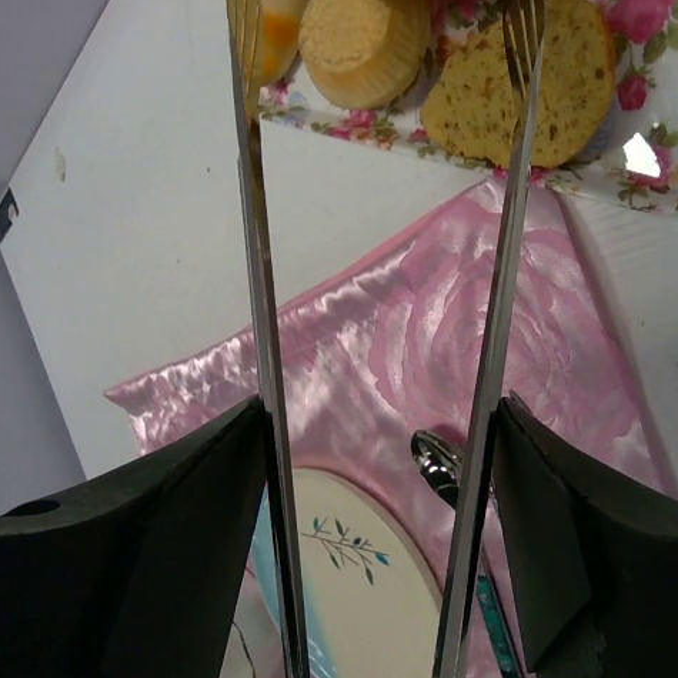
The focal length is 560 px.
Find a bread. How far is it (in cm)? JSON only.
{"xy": [366, 44], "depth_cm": 25.2}
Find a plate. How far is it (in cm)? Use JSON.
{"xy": [371, 594], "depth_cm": 40.2}
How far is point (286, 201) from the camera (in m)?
0.371
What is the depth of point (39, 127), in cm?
58.3
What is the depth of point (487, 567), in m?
0.329
